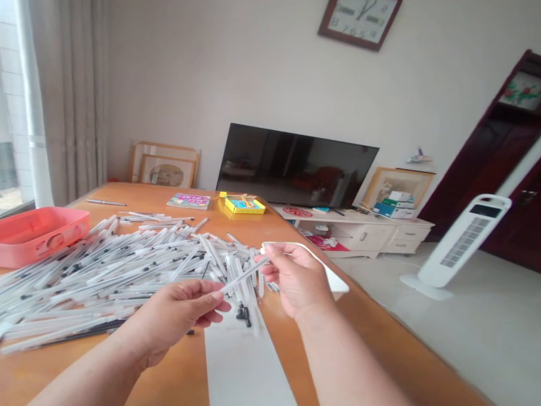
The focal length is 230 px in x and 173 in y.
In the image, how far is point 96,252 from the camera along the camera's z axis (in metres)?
0.45

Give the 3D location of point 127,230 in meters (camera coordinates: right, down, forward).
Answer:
(-0.411, 0.107, 0.597)

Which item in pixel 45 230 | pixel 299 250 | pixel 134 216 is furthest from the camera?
pixel 134 216

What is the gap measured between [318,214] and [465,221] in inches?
38.93

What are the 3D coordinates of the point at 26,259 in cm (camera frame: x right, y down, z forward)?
(-46.7, 14.6, 36.7)

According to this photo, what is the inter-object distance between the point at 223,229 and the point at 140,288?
381 millimetres

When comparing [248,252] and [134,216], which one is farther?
[134,216]

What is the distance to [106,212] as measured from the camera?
691 millimetres

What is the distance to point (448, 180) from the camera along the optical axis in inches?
127.28

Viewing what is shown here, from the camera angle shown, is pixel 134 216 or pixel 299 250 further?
pixel 134 216

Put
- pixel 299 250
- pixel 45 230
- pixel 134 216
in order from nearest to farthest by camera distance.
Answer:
1. pixel 299 250
2. pixel 45 230
3. pixel 134 216

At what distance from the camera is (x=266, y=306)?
43.5 cm

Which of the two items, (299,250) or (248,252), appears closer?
(299,250)

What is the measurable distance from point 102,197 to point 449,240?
2.40m

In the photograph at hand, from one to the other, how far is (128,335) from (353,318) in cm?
42.1

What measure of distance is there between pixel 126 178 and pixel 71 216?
1392 mm

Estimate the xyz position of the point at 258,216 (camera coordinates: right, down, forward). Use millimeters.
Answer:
(-54, 72, 958)

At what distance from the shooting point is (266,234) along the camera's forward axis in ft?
2.56

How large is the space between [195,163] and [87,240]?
1.36m

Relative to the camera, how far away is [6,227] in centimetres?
43.0

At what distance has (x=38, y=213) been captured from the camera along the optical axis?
0.50 meters

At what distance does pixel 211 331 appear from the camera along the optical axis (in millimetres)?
350

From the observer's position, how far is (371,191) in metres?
2.65
